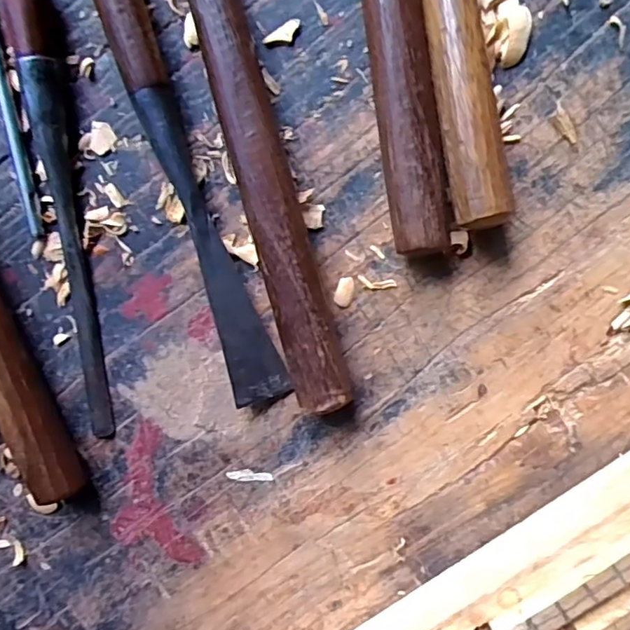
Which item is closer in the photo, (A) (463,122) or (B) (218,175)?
(A) (463,122)

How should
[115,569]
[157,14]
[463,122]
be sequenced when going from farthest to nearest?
[115,569] → [157,14] → [463,122]

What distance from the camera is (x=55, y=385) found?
20.3cm

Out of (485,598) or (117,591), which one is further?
(117,591)

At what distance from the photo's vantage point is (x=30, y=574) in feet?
0.695

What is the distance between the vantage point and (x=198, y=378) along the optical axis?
0.200 metres

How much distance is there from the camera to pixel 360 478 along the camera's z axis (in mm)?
201

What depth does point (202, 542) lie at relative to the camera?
0.206 metres

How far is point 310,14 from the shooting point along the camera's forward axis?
18.6 centimetres

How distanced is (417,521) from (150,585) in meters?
0.103

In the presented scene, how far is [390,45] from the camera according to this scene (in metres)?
0.170

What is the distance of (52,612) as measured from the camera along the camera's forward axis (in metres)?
0.213

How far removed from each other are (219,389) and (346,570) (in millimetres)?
82

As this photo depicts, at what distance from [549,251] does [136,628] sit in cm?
20.5

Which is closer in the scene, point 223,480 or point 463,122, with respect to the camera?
point 463,122

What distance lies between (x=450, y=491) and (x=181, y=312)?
0.378ft

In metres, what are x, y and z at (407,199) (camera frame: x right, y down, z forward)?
(0.028, -0.035, 0.172)

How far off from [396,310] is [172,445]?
0.094 m

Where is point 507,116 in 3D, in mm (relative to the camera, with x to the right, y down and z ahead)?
(64, -65, 185)

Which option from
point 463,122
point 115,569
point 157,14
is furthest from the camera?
point 115,569

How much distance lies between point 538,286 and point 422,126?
0.221 feet

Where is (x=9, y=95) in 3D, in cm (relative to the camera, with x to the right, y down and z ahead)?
(-10.1, -7.2, 19.1)

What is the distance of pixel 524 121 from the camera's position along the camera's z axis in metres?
0.185
